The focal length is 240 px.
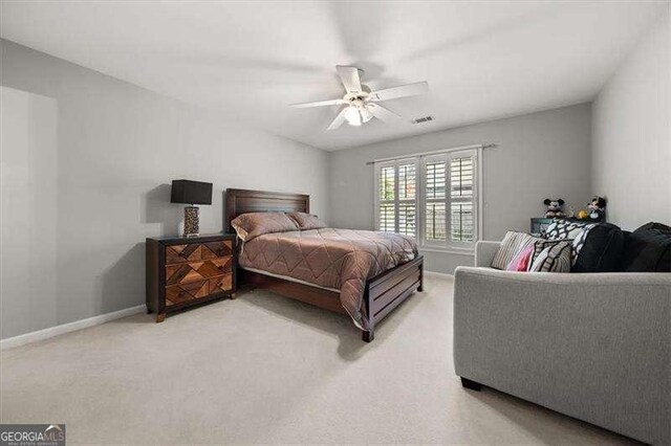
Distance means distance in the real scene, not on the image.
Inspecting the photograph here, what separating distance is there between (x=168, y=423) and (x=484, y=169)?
14.5 ft

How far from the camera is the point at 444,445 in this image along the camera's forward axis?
1.13 meters

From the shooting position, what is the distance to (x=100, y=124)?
2412 mm

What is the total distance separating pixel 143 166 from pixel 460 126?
437cm

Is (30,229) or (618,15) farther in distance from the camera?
(30,229)

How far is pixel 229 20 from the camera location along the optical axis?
1.75 metres

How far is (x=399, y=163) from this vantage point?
14.8 ft

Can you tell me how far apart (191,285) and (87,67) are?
92.0 inches

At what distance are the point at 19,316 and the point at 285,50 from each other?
10.2 feet

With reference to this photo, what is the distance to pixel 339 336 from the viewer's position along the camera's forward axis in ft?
7.09

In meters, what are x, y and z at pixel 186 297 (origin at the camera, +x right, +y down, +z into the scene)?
(-1.58, 0.80, 2.58)

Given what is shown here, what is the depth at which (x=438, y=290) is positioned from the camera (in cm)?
337

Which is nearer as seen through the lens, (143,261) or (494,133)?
(143,261)

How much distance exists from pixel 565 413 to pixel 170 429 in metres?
1.96

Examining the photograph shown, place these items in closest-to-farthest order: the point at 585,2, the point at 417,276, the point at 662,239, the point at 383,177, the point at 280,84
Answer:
the point at 662,239, the point at 585,2, the point at 280,84, the point at 417,276, the point at 383,177

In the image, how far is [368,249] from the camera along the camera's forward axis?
2275 mm

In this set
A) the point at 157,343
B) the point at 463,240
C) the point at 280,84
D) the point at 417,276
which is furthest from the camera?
the point at 463,240

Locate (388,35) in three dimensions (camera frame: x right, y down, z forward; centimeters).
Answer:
(40, -144, 186)

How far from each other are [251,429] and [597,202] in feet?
12.8

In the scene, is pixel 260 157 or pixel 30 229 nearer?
pixel 30 229

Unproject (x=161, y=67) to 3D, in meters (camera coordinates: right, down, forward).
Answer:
(-1.67, -1.49, 2.34)

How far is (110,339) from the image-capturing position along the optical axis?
2088 mm

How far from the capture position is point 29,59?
2.05 m
